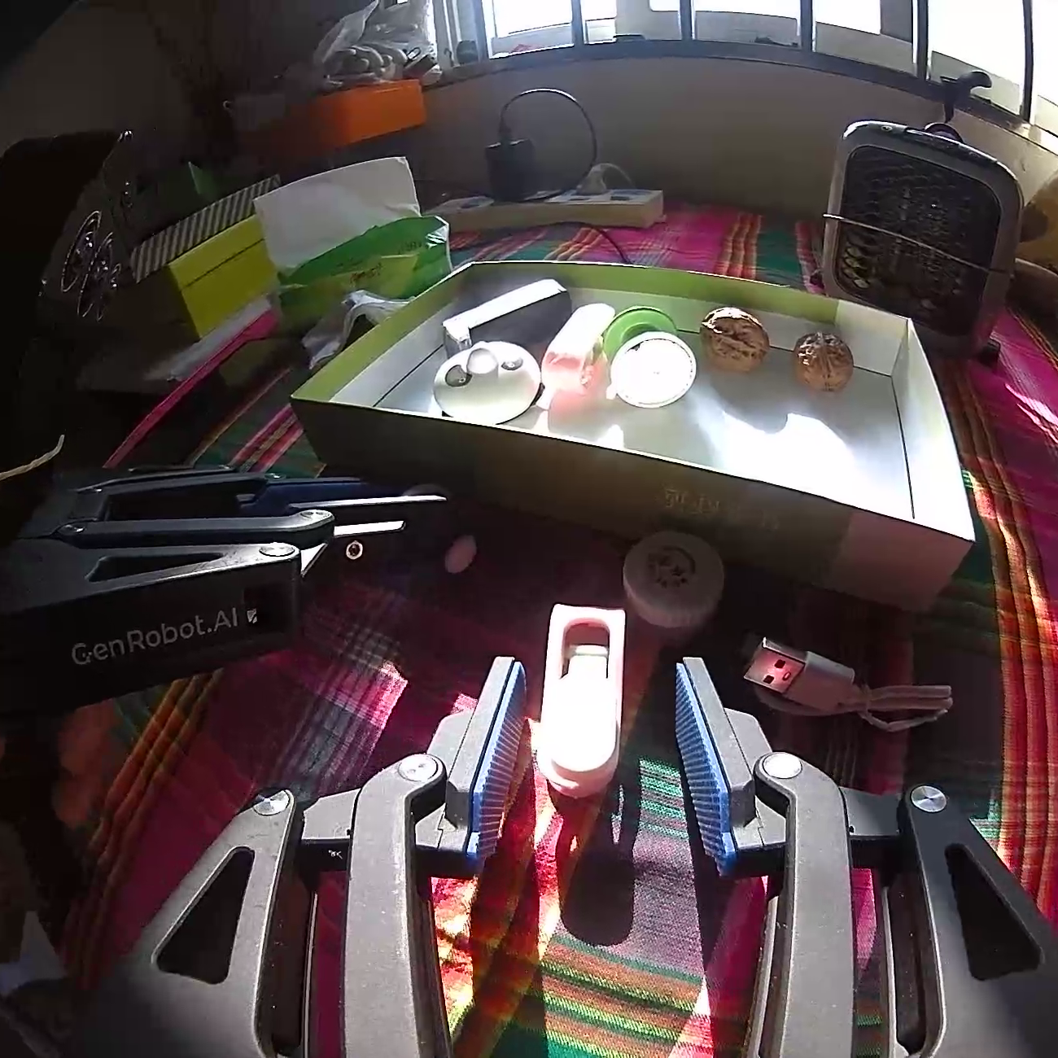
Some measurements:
[request] If pixel size alone were used to judge real size, would that method overestimate or underestimate the pink clip relative to the walnut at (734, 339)?
[reply] overestimate
[request] Suppose someone pokes the walnut so it slides left in the picture; does it go away from the centre or toward the centre of the frame?
[reply] toward the centre
[request] In 'from the camera, the grey heater is on the ___ of the walnut', which option is correct, left or right?
[reply] right
[request] Would the centre of the photo get closer to the grey heater if the grey heater were nudged slightly rightward?
[reply] no
[request] Suppose a depth-based mist overlay is applied to the picture. Which of the pink clip or the walnut would be hidden more by the mist?
[reply] the walnut
